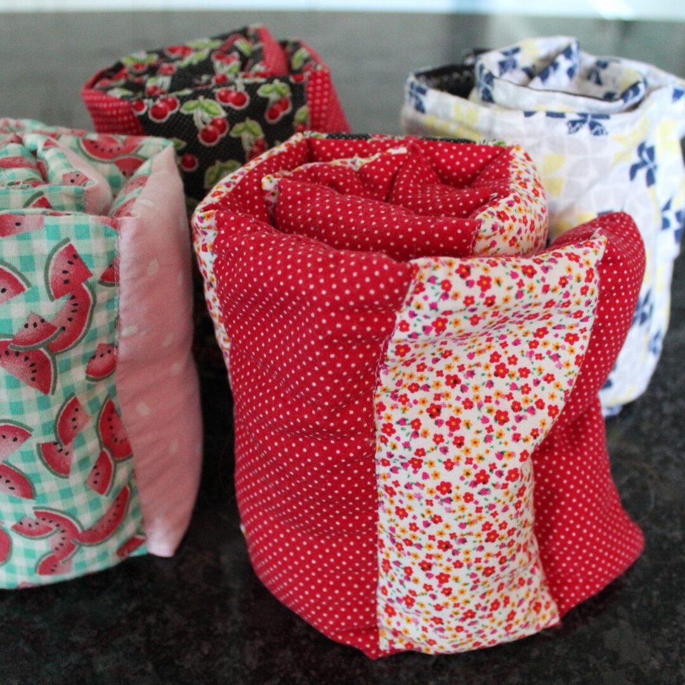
Would a ruler show the rolled fabric bundle at pixel 418,388 as wider than 7 inches? Answer: Nope.
How far does the camera sit from the rolled fabric bundle at pixel 418,388? Answer: 14.8 inches.
